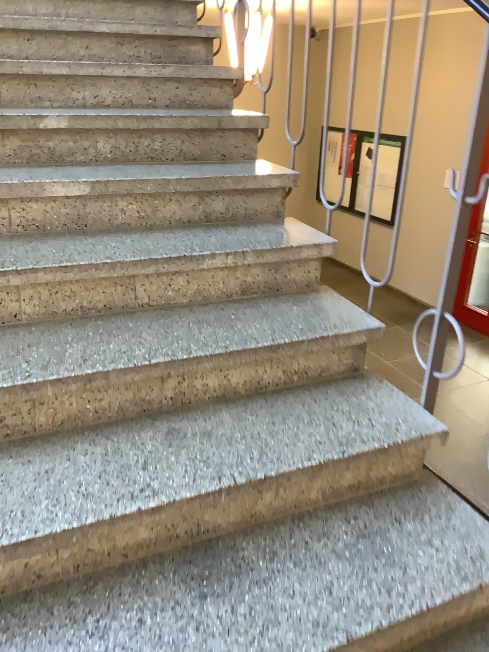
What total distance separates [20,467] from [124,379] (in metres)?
0.30

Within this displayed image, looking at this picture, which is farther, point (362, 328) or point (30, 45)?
point (30, 45)

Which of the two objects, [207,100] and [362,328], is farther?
[207,100]

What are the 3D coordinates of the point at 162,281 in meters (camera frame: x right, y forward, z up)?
(-0.24, 1.60, 0.13)

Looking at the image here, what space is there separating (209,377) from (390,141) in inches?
31.4

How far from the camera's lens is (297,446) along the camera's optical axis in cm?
131

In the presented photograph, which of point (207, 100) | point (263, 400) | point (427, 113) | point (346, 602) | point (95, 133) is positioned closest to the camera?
point (346, 602)

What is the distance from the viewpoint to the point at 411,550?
1.25 meters

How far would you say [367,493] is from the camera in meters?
1.38

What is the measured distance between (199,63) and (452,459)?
10.3ft

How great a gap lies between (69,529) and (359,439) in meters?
0.68

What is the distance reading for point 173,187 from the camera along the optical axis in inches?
71.8

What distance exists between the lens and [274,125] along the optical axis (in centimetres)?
204

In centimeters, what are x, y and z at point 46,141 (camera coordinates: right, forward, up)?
(-69, 191, 64)

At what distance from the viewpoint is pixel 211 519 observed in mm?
1236

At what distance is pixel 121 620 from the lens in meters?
1.06

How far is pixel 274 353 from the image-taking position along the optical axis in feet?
4.82

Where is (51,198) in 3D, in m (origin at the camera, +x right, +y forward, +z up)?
(-0.59, 1.69, 0.39)

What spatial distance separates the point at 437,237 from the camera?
54.6 inches

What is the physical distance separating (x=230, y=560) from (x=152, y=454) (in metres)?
0.29

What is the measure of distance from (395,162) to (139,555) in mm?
1163

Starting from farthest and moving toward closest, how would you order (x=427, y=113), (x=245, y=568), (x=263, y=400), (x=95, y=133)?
(x=95, y=133) > (x=263, y=400) > (x=427, y=113) > (x=245, y=568)

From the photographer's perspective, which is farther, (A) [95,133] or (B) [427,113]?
(A) [95,133]
